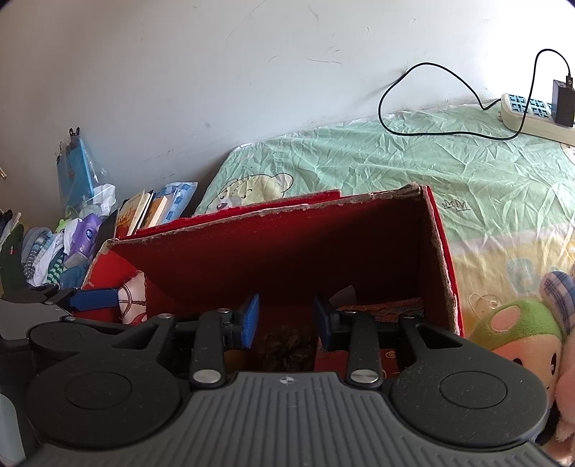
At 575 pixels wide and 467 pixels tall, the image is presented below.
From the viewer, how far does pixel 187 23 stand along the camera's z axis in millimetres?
364

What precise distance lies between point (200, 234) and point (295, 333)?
4.19 inches

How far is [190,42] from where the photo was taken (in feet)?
1.303

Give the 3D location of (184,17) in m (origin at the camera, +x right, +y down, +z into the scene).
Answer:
(-0.196, -0.405, 0.354)

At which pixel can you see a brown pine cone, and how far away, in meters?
(287, 347), 0.196 meters

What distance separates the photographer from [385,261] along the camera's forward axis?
0.186m

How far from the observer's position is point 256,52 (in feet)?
1.337

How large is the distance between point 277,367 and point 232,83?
49.3 cm

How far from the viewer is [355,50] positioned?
1.234ft

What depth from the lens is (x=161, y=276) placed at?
0.272 meters

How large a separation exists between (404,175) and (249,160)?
0.305 meters

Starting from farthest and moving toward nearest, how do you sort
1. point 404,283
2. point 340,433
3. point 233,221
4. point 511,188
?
1. point 511,188
2. point 404,283
3. point 233,221
4. point 340,433

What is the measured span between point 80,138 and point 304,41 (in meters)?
0.662

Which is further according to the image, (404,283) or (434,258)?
(404,283)

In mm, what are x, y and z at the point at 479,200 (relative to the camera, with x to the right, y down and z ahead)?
(227, -38, 258)

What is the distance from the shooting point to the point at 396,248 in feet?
0.568

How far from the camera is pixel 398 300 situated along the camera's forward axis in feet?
0.615

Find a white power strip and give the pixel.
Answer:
(532, 116)

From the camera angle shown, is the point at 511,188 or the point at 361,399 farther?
the point at 511,188
